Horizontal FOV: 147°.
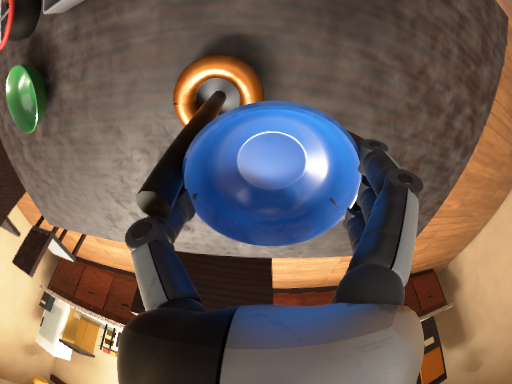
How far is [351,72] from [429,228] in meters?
2.498

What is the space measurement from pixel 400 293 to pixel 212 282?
679mm

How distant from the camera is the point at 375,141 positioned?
96mm

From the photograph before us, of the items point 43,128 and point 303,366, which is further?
point 43,128

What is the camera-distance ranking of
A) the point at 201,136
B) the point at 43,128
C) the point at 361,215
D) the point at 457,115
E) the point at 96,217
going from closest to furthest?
1. the point at 201,136
2. the point at 361,215
3. the point at 457,115
4. the point at 43,128
5. the point at 96,217

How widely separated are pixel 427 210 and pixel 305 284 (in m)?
2.362

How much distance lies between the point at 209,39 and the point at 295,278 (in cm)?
251.4

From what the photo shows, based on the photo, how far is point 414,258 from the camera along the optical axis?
2.184 metres

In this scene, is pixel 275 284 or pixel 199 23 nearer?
pixel 199 23

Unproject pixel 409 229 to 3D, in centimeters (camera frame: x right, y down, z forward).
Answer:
(4.6, 1.1, 4.7)

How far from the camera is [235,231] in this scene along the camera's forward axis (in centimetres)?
14.9

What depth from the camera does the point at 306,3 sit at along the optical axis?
0.550 ft

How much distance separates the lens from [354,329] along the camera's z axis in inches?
1.06

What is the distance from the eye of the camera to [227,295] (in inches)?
23.29

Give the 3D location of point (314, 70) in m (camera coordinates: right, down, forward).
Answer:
(0.080, -0.166, 0.231)

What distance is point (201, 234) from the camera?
1.539ft

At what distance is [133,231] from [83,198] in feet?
1.678

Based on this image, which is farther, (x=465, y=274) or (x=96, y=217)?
(x=465, y=274)

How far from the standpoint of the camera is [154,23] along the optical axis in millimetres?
179

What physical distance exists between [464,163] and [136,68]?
2.361 feet

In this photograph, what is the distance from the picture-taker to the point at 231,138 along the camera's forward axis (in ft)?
0.410

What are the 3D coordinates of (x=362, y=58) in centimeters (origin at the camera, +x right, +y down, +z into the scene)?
(15.0, -18.8, 21.0)

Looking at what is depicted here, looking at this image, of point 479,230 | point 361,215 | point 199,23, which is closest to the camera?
point 361,215
